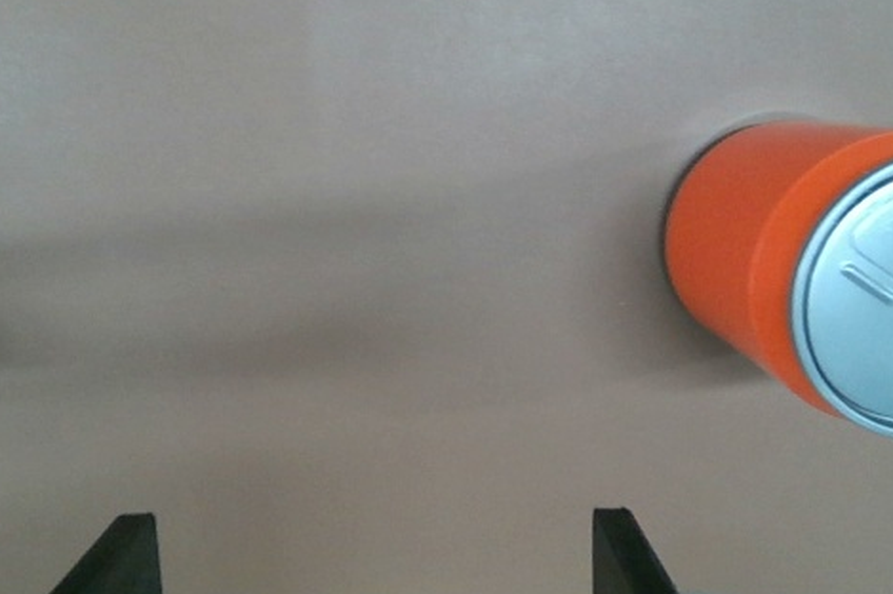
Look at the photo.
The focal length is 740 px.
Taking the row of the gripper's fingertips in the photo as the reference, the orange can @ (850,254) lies above it.
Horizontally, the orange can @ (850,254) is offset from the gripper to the right.
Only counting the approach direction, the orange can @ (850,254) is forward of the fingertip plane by 23.3 centimeters.
